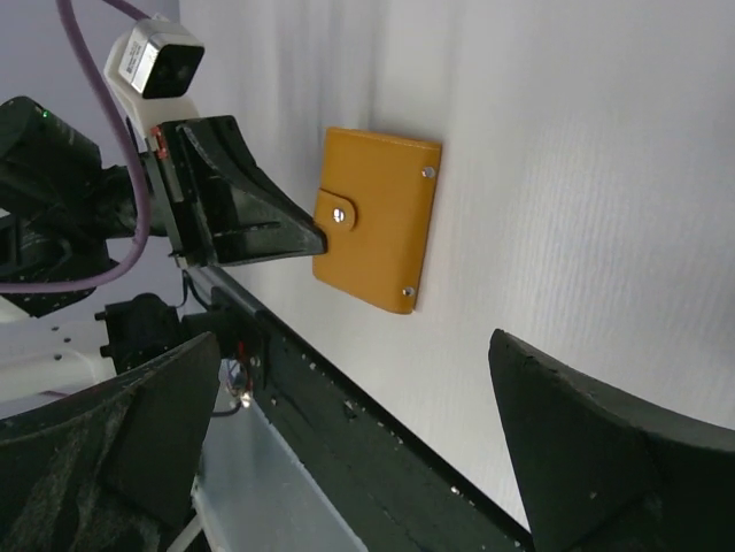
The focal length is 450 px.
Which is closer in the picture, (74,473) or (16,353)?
(74,473)

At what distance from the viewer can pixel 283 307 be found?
457mm

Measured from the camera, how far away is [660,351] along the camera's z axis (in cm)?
16.4

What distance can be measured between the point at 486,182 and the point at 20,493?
8.20 inches

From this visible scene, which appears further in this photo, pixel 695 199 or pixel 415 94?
pixel 415 94

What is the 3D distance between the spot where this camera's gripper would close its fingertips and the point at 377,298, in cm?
13.0

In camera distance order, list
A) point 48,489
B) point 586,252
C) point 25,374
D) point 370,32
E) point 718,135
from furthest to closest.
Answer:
point 25,374 > point 370,32 > point 586,252 > point 718,135 > point 48,489

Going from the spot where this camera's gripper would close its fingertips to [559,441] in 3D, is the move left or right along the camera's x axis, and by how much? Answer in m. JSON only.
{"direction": "right", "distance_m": 0.046}

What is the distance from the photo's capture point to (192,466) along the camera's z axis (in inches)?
4.84

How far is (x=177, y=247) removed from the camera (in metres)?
0.292

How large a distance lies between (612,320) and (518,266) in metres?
0.049

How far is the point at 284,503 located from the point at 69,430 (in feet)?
1.695

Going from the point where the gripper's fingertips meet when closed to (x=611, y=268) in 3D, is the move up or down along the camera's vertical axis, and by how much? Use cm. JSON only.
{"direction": "up", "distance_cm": 2.5}

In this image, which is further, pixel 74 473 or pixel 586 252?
pixel 586 252

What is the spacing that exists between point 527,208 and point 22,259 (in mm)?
337

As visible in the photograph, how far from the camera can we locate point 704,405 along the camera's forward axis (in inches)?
6.09

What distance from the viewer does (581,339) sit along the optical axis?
190mm

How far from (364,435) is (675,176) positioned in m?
0.274

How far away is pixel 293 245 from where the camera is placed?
0.290m

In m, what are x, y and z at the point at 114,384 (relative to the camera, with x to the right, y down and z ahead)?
(-0.055, 0.023, 0.097)

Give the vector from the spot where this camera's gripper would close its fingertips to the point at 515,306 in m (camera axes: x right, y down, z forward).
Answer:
(0.075, -0.007, 0.068)

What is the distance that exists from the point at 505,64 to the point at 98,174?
0.276 m

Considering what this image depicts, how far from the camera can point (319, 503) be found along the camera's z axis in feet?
1.447

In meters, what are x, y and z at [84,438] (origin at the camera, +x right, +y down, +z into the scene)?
(-0.047, 0.026, 0.074)

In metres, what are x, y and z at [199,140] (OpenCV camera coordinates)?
(-0.103, -0.085, 0.273)

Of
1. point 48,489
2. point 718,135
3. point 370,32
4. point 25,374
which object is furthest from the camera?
point 25,374

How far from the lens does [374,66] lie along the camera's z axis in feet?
0.933
